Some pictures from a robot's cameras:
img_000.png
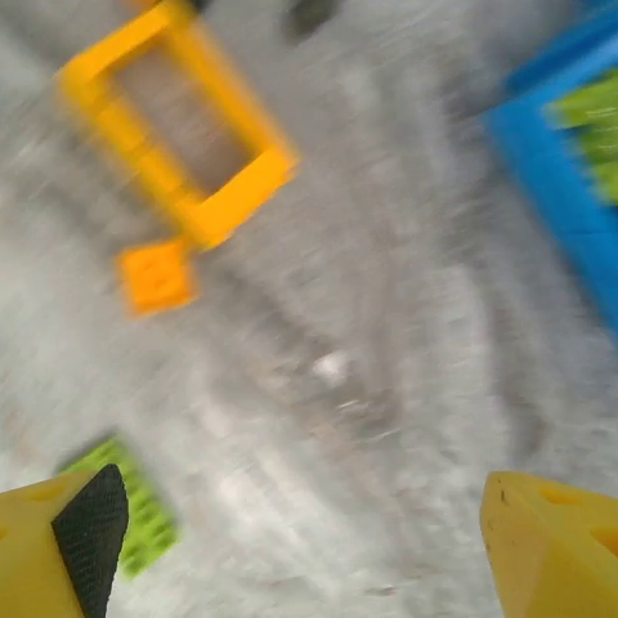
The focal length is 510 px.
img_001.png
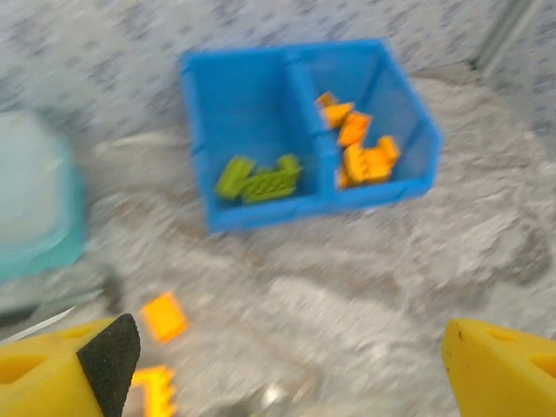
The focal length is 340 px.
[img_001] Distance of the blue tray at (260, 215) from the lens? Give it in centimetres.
Roughly 41.8 cm.
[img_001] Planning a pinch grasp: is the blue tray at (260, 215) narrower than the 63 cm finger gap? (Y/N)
Y.
